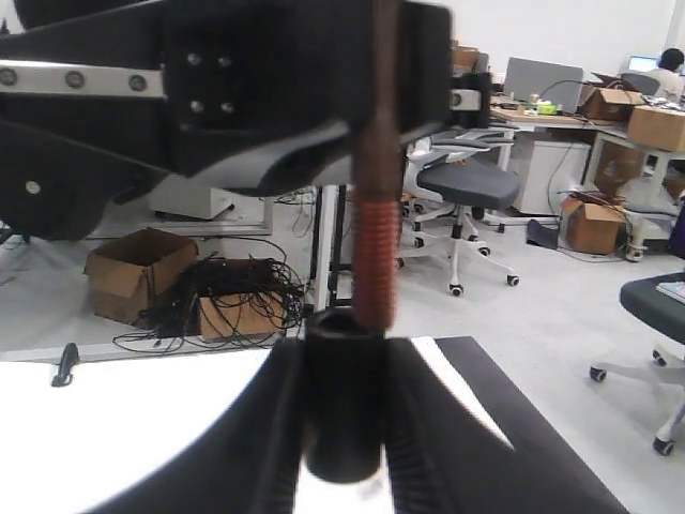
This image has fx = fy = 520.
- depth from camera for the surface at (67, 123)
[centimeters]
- 13.9 cm
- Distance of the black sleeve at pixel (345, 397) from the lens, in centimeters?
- 10.5 cm
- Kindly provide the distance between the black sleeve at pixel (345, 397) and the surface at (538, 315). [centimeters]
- 256.8 cm
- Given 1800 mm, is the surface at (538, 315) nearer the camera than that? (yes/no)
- No
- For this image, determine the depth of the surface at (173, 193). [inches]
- 122.1 in
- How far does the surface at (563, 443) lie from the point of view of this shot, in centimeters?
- 64.6 cm
